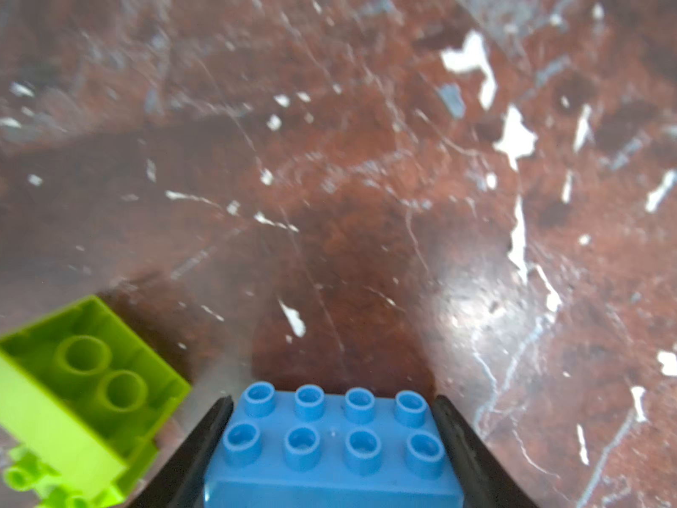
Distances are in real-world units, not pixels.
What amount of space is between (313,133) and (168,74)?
46mm

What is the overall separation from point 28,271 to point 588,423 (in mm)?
203

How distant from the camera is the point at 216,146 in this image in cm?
8.6

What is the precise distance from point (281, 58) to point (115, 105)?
5.3 centimetres

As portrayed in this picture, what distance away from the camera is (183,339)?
0.336ft

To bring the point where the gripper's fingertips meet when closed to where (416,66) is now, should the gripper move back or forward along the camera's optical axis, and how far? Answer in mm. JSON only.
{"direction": "back", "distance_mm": 17}

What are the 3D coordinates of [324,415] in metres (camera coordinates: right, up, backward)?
(-0.004, -0.046, -0.086)

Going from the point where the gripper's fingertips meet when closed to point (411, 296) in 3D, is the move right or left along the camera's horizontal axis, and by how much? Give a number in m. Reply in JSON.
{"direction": "right", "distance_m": 0.026}

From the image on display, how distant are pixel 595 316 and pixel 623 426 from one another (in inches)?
1.55

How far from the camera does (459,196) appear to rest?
0.275 feet

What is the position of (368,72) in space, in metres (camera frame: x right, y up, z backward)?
(0.008, 0.046, -0.078)

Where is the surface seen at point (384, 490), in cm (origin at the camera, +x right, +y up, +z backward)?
(1.1, -5.3, -6.8)

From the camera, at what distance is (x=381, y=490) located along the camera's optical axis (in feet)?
0.225

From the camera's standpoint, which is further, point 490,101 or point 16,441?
point 16,441

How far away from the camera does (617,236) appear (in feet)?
0.272

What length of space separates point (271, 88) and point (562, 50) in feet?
0.252

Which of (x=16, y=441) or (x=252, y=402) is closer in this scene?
(x=252, y=402)

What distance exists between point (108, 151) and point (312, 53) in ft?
0.230

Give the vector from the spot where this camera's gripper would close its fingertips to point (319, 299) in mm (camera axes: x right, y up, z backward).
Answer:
(-3, 36, 0)

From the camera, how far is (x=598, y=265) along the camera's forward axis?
85 mm

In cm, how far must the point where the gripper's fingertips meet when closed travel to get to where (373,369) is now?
2.1

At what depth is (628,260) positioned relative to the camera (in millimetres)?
84

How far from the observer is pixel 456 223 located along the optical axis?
3.37 inches

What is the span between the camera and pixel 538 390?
3.78 inches

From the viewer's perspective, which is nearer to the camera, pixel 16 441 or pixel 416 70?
pixel 416 70
